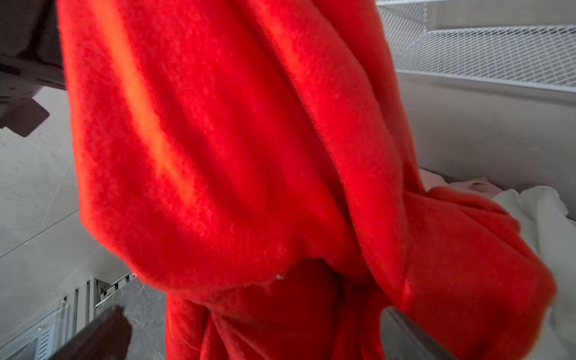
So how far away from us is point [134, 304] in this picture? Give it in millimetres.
About 530 mm.
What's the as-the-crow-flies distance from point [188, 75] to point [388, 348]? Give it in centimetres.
About 10.9 cm.
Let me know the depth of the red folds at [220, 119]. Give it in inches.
About 3.2 in.
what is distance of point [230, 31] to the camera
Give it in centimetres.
About 7.6 cm.
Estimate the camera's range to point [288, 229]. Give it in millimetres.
About 96 mm.
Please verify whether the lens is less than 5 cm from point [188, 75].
No.
